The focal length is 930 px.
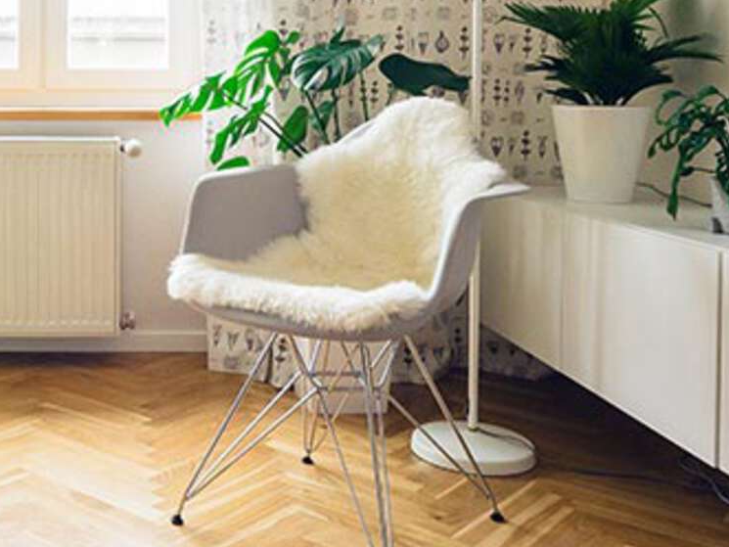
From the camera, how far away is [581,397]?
119 inches

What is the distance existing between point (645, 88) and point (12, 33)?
6.52ft

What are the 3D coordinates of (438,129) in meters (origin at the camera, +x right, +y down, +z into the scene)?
(0.17, -0.34, 2.25)

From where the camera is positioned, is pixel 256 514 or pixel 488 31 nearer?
pixel 256 514

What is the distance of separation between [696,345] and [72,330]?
1815 millimetres

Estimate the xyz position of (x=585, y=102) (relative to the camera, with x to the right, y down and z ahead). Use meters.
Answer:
(0.55, -0.45, 2.50)

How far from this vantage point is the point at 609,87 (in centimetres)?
241

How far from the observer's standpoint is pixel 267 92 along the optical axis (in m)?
2.59

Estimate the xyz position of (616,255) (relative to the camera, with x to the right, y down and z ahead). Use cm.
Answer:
(54, -5, 221)

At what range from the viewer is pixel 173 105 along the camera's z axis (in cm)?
265

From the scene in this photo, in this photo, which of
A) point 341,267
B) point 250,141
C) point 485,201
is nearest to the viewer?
point 485,201

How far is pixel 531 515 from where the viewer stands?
2.25 metres

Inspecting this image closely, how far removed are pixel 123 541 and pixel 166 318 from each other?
1.27 metres

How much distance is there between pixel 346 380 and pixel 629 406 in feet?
2.55

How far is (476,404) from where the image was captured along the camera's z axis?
2.58 meters

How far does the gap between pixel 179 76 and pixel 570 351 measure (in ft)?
5.13

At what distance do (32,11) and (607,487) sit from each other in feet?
7.29

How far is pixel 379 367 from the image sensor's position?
238 centimetres

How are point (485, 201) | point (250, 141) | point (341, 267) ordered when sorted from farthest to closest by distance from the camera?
1. point (250, 141)
2. point (341, 267)
3. point (485, 201)

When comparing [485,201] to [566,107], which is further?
[566,107]

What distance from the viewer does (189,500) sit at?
2143mm

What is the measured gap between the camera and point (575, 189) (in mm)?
2514

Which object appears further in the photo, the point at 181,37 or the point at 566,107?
the point at 181,37
